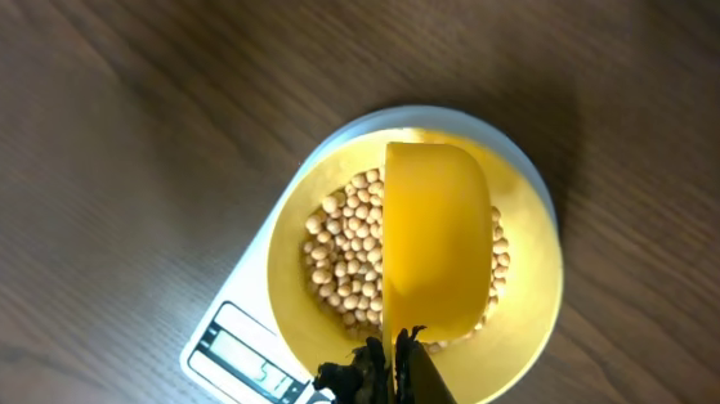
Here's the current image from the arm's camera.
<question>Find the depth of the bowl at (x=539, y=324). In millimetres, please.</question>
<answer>169 mm</answer>
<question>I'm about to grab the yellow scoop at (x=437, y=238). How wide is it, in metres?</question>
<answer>0.032 m</answer>
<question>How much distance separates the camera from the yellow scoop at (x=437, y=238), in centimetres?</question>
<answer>11.4 cm</answer>
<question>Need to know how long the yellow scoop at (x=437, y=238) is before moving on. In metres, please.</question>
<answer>0.056 m</answer>
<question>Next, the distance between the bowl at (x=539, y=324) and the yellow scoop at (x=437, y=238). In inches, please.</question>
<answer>3.2 in</answer>
